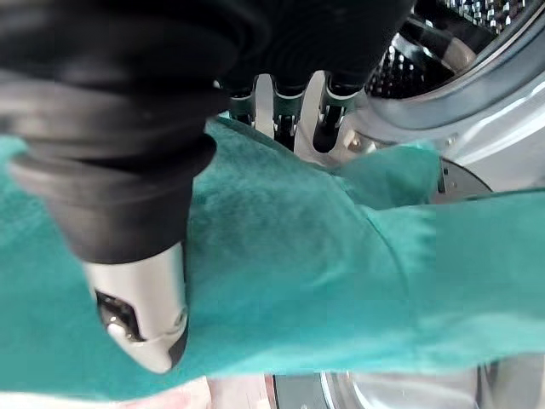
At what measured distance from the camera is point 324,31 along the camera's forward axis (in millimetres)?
67

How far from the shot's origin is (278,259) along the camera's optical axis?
0.105 metres

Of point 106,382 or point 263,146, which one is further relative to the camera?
point 263,146

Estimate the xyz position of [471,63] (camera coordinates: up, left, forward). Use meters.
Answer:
(0.176, -0.246, 0.306)

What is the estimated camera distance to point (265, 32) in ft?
0.200

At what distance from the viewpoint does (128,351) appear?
83 mm

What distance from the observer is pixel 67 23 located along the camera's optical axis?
3.7cm

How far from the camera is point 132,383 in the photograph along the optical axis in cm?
8.6

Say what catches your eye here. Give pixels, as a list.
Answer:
- drum (460, 33)

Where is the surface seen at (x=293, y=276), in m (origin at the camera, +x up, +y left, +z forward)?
(-0.024, -0.014, 0.106)

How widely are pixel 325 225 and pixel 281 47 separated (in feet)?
0.235

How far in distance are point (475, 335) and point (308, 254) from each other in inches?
3.28

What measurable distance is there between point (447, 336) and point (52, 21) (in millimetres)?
157

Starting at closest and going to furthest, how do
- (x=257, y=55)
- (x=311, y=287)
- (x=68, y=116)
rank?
(x=68, y=116)
(x=257, y=55)
(x=311, y=287)

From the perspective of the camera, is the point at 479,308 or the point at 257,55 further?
the point at 479,308

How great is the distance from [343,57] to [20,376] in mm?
134

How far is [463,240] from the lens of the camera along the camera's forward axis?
126 millimetres

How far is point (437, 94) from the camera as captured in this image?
315 mm
